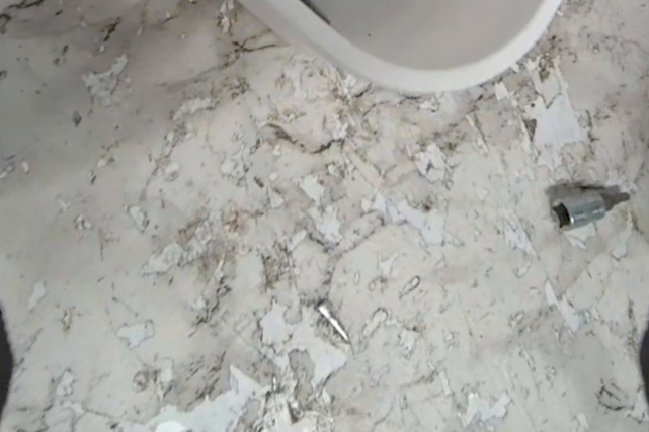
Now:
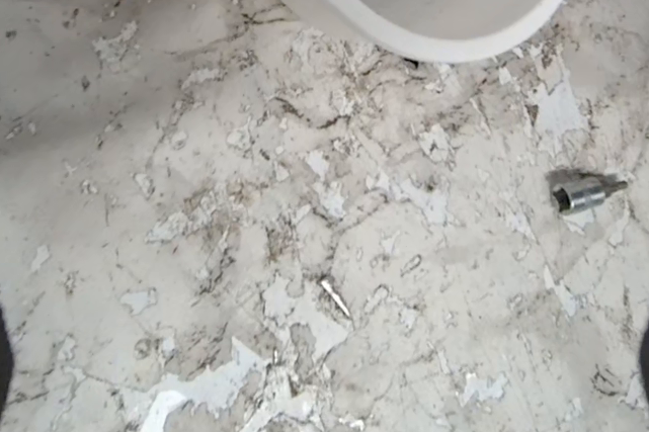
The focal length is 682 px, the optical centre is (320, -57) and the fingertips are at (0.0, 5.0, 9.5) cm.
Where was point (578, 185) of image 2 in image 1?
[578, 200]
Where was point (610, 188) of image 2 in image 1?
[611, 201]
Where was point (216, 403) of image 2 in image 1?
out of view
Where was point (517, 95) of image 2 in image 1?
[515, 110]
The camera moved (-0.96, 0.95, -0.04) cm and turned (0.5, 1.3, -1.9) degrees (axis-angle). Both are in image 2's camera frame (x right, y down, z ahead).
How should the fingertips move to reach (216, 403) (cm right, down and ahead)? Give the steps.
In image 1: out of view, so can't triangulate
Depth: about 20.0 cm
Right of the camera: about -3.1 cm
Down from the camera: about 12.7 cm
Offset = (right, down, depth) - fingertips = (-3.1, 12.7, 20.0) - (0.0, 5.0, 9.5) = (-3.1, 7.7, 10.5) cm
Is that point where the fingertips would close? no
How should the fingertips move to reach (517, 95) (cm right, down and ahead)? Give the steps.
In image 1: (515, 110)
Lens distortion: small
Without the rotation = (515, 110) rotated by (-0.5, -1.3, 1.9) degrees = (493, 121)
Disparity in y = 121 - 95 = 26 px
Pixels from centre = 121 - (-57) = 178 px
Depth = (focal length * move down - pixels from centre * move ahead) / disparity = (682 * 0.95 - 178 * (-0.04)) / 26 = (647.9 - (-7.12)) / 26 = 655.02 / 26 = 25.2 cm
Right of the camera: about 7.3 cm
Down from the camera: about 5.3 cm
Offset = (right, down, depth) - fingertips = (7.3, 5.3, 25.2) - (0.0, 5.0, 9.5) = (7.3, 0.3, 15.7) cm
Is that point where the fingertips would close? no
